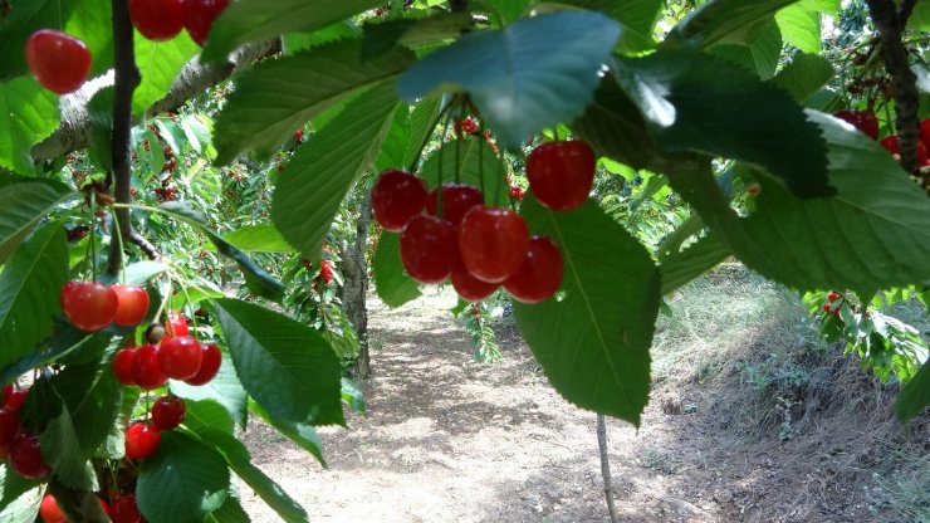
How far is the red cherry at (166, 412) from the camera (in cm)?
45.0
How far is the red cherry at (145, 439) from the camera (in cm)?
44.3
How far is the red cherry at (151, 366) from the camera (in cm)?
37.4
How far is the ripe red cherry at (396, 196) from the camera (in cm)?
25.0
